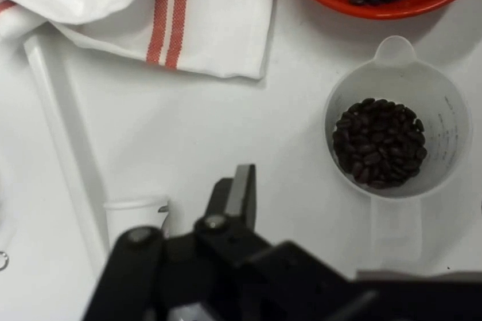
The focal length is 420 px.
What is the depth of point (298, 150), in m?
0.332
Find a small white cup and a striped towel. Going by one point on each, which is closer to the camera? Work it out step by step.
Small white cup: at (131, 213), depth ~ 30.1 cm
Striped towel: at (170, 10), depth ~ 34.2 cm
Comparison: 30.1 < 34.2
Closer to the camera: small white cup
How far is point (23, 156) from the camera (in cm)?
35.7
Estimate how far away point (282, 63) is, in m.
0.343
